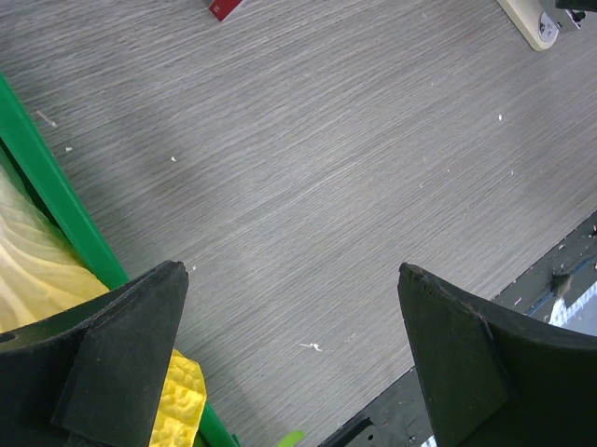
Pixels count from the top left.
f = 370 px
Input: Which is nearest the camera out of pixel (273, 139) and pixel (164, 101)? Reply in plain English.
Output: In this photo, of pixel (273, 139) and pixel (164, 101), the one closer to the camera is pixel (164, 101).
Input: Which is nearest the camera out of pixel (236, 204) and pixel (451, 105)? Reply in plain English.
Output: In this photo, of pixel (236, 204) and pixel (451, 105), the one closer to the camera is pixel (236, 204).
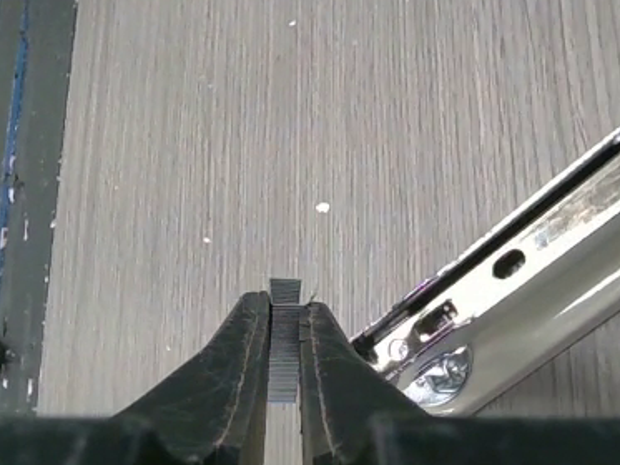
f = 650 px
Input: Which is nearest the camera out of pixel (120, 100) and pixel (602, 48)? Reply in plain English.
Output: In this photo, of pixel (120, 100) and pixel (602, 48), the one closer to the camera is pixel (602, 48).
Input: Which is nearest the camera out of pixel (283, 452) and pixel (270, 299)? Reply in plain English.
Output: In this photo, of pixel (283, 452) and pixel (270, 299), the one closer to the camera is pixel (270, 299).
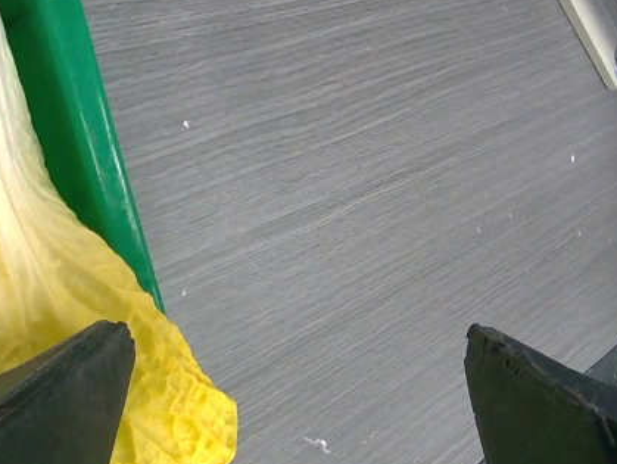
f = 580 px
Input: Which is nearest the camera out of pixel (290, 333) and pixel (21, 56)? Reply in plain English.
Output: In this photo, of pixel (290, 333) and pixel (21, 56), the one closer to the camera is pixel (21, 56).
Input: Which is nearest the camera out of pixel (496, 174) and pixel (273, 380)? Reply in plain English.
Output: In this photo, of pixel (496, 174) and pixel (273, 380), the one closer to the camera is pixel (273, 380).
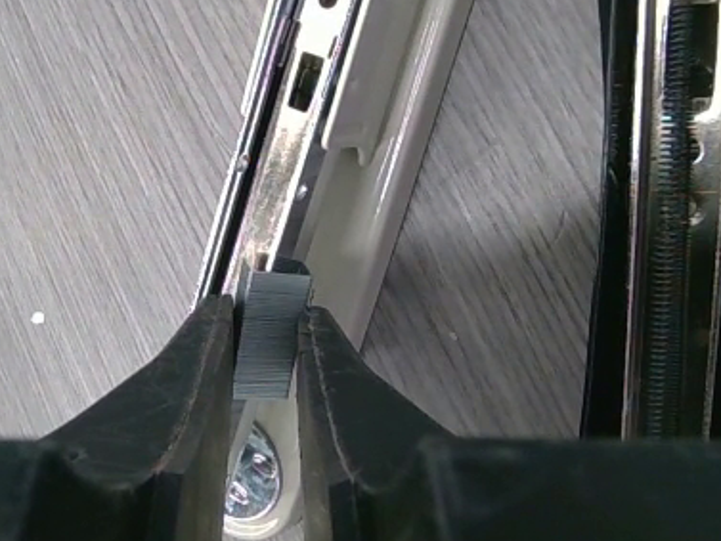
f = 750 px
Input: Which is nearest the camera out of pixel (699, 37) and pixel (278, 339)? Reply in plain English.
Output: In this photo, of pixel (699, 37) and pixel (278, 339), the one closer to the camera is pixel (699, 37).
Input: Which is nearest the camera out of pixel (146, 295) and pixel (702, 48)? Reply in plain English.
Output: In this photo, of pixel (146, 295) and pixel (702, 48), the one closer to the camera is pixel (702, 48).
